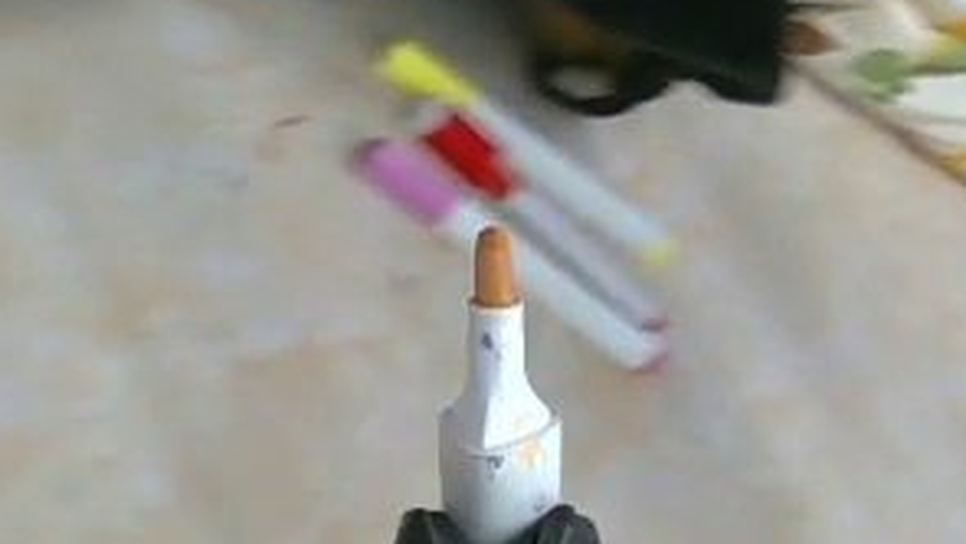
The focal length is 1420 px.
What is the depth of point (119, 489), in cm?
32.2
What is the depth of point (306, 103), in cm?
40.8
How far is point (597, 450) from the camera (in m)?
0.441
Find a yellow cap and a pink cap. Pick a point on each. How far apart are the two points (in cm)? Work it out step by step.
Yellow cap: at (410, 67), depth ~ 43.2 cm
Pink cap: at (394, 165), depth ~ 41.2 cm
Difference across the image ~ 3.3 cm
Depth difference = 43.2 - 41.2 = 2.0 cm
Total distance = sqrt(difference across the image**2 + depth difference**2) = sqrt(3.3**2 + 2.0**2) = 3.9 cm
